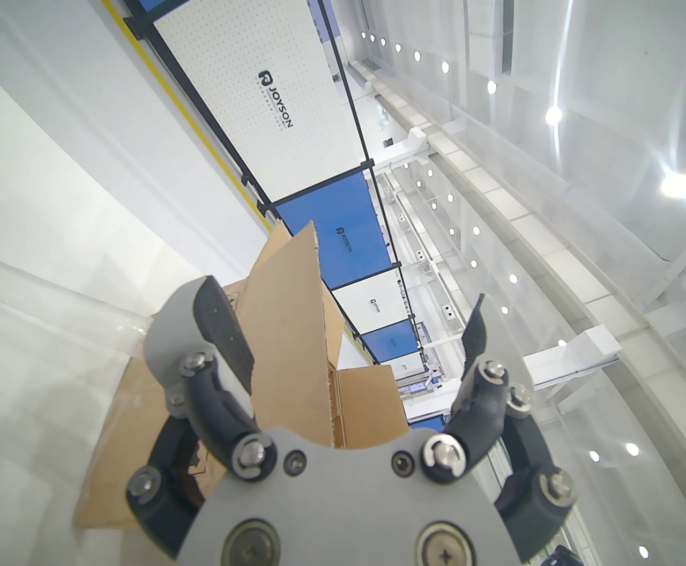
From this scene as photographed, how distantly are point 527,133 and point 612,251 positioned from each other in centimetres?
261.8

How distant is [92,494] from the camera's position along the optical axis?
0.203 m

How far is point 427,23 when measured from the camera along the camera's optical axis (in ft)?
18.281

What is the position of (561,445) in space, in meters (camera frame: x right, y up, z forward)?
(4.572, -3.525, 5.184)

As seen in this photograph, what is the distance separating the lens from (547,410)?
5.571 meters

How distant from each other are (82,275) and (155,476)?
33.7cm

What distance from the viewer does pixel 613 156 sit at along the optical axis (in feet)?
11.193

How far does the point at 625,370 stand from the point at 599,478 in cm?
256.3

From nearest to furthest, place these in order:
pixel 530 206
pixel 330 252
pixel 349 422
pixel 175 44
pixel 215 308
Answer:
pixel 215 308 < pixel 349 422 < pixel 175 44 < pixel 330 252 < pixel 530 206

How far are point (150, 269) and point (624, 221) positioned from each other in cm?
557.7

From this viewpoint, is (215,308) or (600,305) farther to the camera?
(600,305)

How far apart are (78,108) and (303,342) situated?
4.986 ft

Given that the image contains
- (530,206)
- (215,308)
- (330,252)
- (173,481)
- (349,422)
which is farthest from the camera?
(530,206)

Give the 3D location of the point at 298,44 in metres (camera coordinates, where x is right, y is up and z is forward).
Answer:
(-0.346, 1.574, 1.610)

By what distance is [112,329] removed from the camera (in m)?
0.290

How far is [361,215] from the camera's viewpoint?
8.719 feet

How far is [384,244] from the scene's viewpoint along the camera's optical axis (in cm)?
299.2

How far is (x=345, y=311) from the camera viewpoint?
383.8 centimetres

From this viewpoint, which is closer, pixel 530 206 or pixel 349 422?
pixel 349 422

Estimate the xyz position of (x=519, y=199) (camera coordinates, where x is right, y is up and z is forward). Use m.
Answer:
(3.601, 1.785, 5.373)

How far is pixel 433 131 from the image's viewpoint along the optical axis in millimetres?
6923

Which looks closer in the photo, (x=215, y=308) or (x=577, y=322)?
(x=215, y=308)

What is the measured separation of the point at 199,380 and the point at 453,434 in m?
0.072
